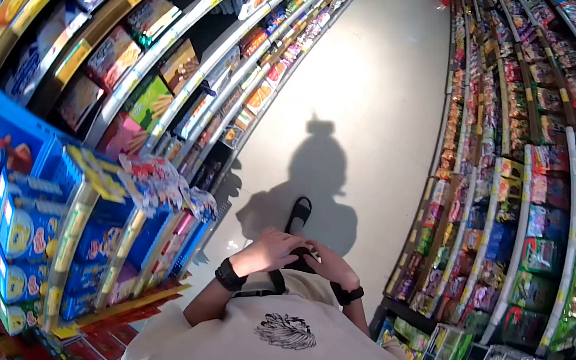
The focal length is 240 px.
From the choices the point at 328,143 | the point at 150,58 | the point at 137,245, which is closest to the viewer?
the point at 150,58

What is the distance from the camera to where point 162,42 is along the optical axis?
49.4 cm

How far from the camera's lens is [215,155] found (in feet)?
4.487

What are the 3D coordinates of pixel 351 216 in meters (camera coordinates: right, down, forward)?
(0.423, 0.246, 1.524)

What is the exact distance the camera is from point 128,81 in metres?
0.464

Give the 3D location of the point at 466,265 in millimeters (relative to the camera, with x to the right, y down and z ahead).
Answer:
(887, 434, 868)

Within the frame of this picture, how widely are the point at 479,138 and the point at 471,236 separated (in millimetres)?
722

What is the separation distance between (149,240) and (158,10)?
2.308 feet

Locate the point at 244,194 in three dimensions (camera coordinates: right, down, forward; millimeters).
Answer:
(-280, 96, 1519)

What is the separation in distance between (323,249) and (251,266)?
0.185m

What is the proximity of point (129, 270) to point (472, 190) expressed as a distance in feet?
5.595

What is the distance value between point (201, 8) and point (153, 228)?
71.1cm

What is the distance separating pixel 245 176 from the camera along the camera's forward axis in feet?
5.050

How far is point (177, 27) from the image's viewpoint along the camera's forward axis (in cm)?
50.5

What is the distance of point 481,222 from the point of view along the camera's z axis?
0.940 m

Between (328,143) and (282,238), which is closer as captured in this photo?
(282,238)

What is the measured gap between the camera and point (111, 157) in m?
0.554

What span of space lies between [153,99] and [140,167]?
0.753ft

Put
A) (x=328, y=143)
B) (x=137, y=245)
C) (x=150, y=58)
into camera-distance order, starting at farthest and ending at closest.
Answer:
(x=328, y=143), (x=137, y=245), (x=150, y=58)

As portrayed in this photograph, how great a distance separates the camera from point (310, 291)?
53.6 centimetres

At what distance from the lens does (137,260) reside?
648 mm
